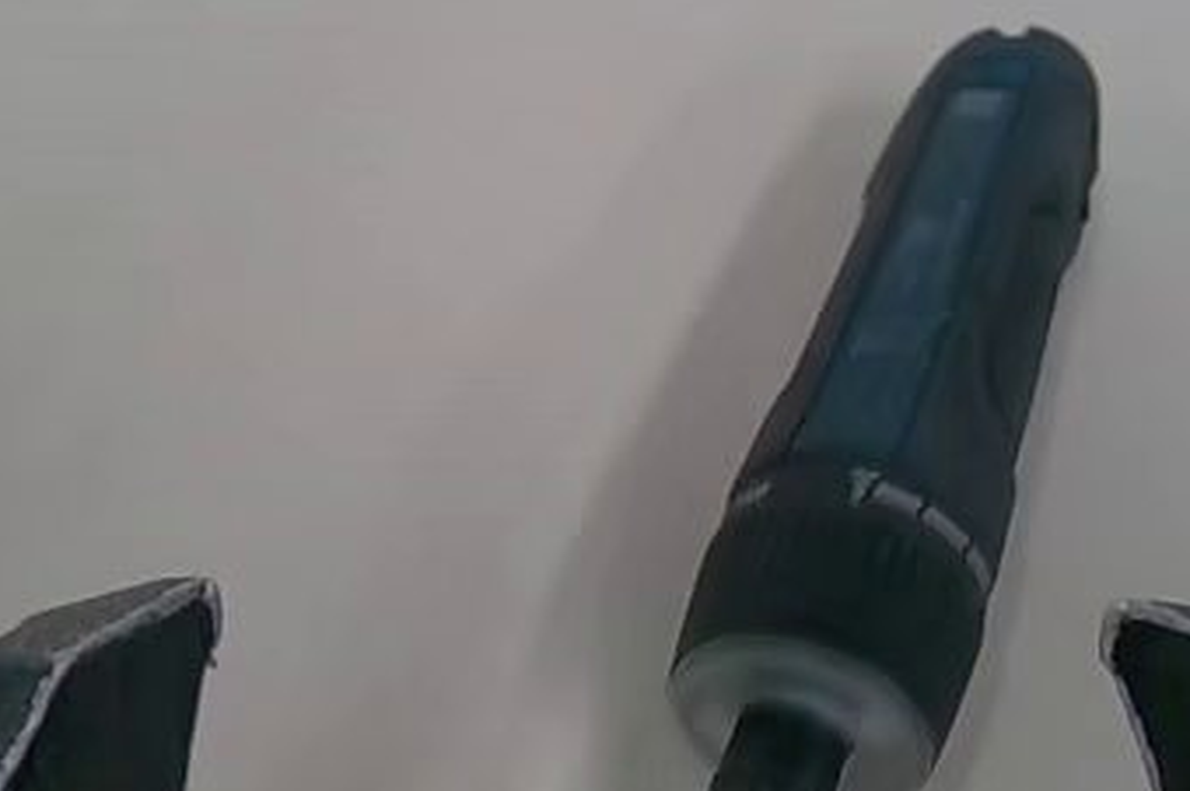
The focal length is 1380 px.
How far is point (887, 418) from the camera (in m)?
0.19
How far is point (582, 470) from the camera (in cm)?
23.2
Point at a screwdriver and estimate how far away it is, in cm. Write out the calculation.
Position in the image: (897, 446)
Endpoints: (689, 594), (961, 696)
Apparent size = √((961 - 689)² + (696 - 594)²) = 290 px
Real size ≈ 3.6 cm
Depth = focal length · real size / apparent size = 1380 · 3.6 / 290 = 17.1 cm
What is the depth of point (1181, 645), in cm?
9.1
